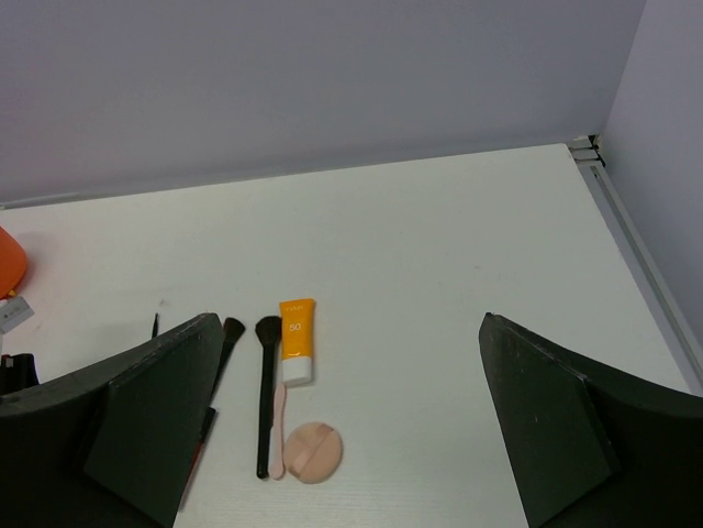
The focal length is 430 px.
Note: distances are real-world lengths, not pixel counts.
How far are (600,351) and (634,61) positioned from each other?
0.41 m

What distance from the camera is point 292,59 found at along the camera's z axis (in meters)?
0.62

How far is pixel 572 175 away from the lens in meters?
0.63

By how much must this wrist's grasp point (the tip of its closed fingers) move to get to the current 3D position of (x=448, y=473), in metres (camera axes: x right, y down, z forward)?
(0.095, 0.178, 0.258)

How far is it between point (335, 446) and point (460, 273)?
260mm

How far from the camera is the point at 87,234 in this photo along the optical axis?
73.2 centimetres

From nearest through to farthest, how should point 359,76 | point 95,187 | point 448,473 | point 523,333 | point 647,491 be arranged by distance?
point 647,491 → point 523,333 → point 448,473 → point 359,76 → point 95,187

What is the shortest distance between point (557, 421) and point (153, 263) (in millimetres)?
665

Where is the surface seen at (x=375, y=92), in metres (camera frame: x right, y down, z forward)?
(0.042, -0.258, 0.657)

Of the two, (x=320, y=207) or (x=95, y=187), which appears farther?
(x=95, y=187)

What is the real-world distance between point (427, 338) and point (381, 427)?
115 millimetres

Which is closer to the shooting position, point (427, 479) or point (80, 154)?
point (427, 479)

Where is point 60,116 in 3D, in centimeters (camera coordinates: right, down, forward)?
(-47.5, -24.2, 70.8)

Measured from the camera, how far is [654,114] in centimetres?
55.0

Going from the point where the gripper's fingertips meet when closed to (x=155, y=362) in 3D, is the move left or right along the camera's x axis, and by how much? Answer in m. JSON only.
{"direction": "left", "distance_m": 0.045}

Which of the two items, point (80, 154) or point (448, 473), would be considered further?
point (80, 154)

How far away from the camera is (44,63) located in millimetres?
639

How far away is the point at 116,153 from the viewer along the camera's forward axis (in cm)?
76.5

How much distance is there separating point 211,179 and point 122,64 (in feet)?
0.76

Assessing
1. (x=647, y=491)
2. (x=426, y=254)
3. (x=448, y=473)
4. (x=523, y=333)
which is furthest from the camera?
(x=426, y=254)

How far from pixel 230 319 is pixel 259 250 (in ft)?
0.42

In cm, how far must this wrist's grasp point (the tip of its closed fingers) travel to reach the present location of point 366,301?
40.2

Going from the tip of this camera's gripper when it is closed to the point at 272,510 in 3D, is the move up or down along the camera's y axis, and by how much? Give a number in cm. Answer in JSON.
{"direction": "down", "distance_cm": 21.7}

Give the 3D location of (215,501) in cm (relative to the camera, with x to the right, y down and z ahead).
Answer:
(-13.1, 23.6, 42.6)

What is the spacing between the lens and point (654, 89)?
0.55 meters

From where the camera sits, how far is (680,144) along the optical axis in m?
0.50

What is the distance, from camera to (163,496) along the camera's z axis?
10.5 centimetres
